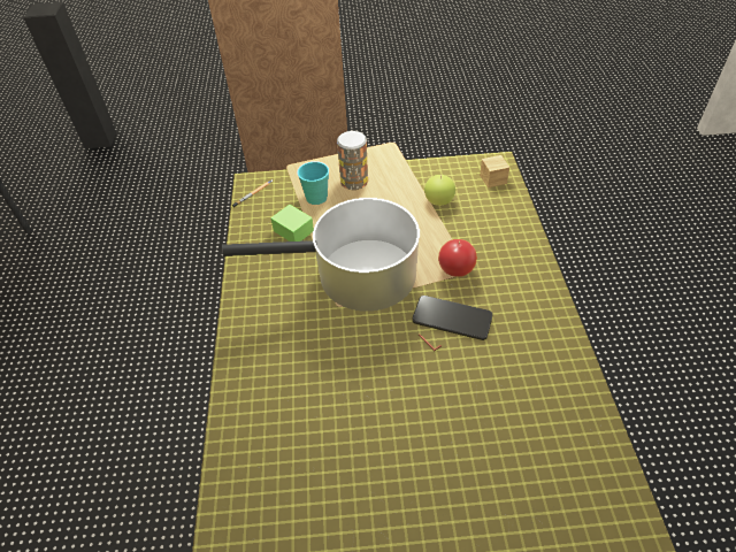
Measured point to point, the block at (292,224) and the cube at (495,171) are 0.47 m apart.
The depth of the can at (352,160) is 1.31 m.
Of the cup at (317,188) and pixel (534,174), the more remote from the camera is pixel (534,174).
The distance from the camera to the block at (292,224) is 1.25 m.
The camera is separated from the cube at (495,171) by 1.34 m.
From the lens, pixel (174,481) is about 1.87 m away.
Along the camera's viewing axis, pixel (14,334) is 2.29 m out.
